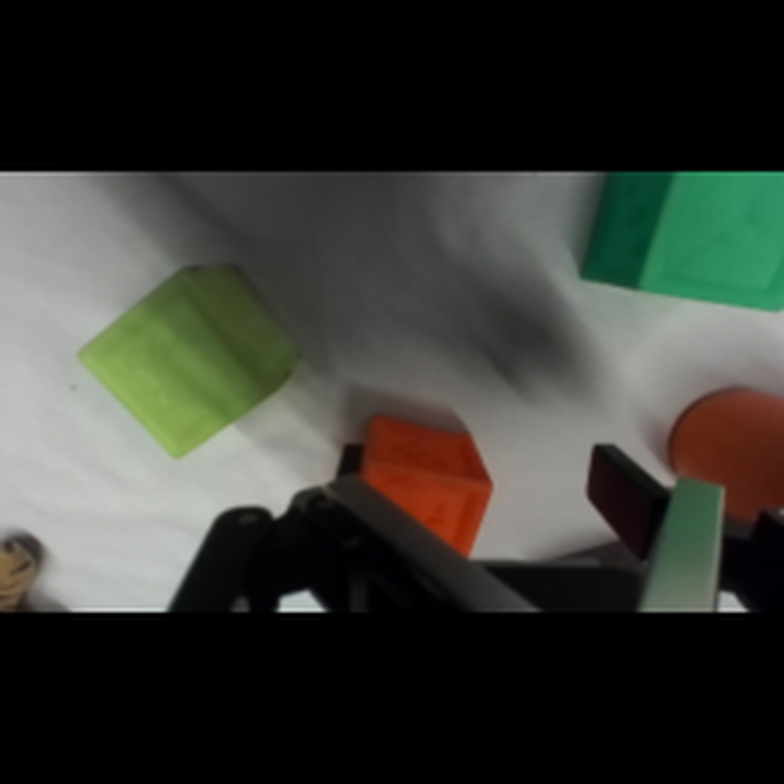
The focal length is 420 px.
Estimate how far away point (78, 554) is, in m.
0.244
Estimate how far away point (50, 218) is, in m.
0.190
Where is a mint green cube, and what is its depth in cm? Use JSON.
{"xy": [201, 348], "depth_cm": 15.8}
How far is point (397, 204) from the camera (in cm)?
19.0
